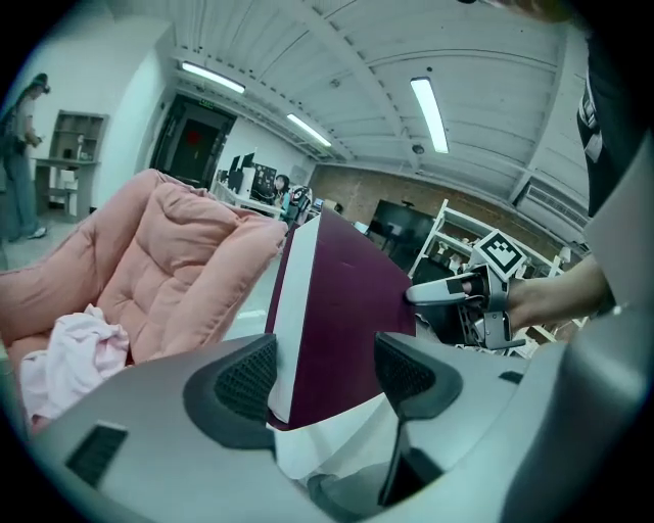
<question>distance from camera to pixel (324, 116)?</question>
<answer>2.89 metres</answer>
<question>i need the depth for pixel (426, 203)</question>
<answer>3.04 metres</answer>
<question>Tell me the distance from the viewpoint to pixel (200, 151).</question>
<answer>4.63 metres</answer>
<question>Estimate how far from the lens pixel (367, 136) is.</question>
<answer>3.09 metres</answer>
